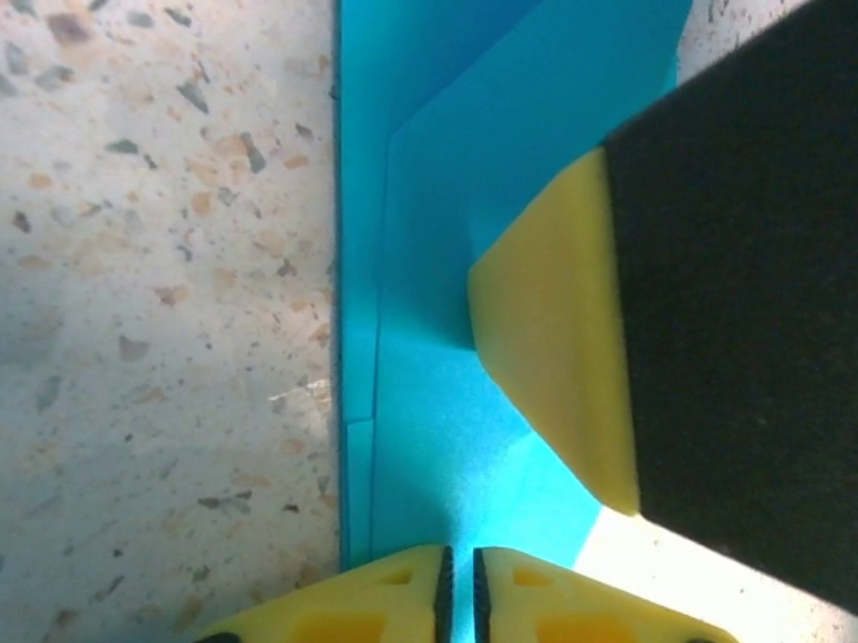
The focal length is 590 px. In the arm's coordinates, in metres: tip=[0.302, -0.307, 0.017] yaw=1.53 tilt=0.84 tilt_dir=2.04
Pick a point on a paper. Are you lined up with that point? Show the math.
Paper: at (426, 240)
Going straight down, the gripper lands at: (432, 558)
Offset right in the picture ≈ -0.002 m
Offset up in the picture ≈ 0.053 m
Picture right, in the arm's axes = (cos(yaw), sin(yaw)) = (cos(1.53), sin(1.53)) = (0.041, 0.999)
Picture up, in the arm's axes = (-sin(yaw), cos(yaw)) = (-0.999, 0.041)
Move = offset right × picture right + offset up × picture up = -0.002 × (0.041, 0.999) + 0.053 × (-0.999, 0.041) = (-0.053, 0.000) m
Goal = tip + move = (0.302, -0.307) + (-0.053, 0.000) = (0.249, -0.307) m
Distance to move = √((-0.053)² + 0.000²) = 0.053 m
Lined up (within 0.02 m)? 0.053 ≥ 0.02, so no
